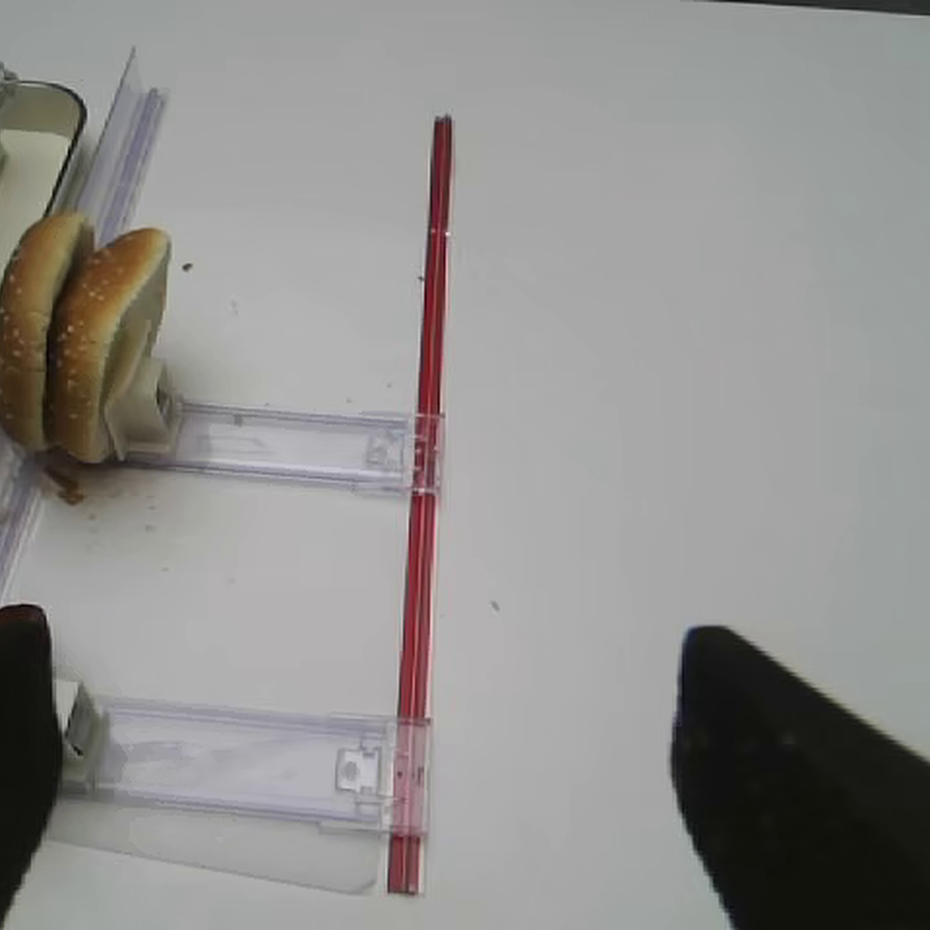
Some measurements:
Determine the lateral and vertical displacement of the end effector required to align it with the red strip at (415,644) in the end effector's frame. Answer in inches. You'd move 0.8 inches right and 5.1 inches down.
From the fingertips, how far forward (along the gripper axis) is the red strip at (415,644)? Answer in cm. Roughly 20.3 centimeters ahead of the tips.
